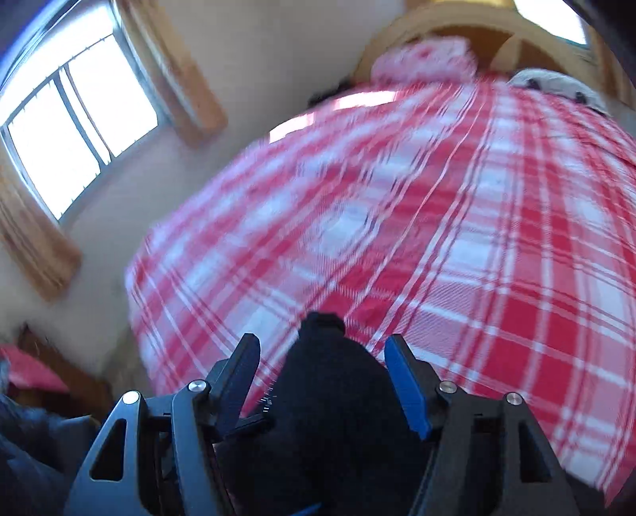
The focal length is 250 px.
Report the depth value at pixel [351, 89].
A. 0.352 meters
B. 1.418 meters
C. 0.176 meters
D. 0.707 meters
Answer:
B
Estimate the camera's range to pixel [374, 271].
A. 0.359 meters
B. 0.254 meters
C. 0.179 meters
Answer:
B
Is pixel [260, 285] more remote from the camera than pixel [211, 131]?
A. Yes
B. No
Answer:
B
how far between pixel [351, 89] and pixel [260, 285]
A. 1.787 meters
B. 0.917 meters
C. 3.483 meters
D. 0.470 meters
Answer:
A
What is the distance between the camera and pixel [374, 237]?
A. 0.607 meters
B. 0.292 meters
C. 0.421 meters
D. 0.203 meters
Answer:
B
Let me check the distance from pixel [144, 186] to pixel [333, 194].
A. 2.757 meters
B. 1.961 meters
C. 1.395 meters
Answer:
C
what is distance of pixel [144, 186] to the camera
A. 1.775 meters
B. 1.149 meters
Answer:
B
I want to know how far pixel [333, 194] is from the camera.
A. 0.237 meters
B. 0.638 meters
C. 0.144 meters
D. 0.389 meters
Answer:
D
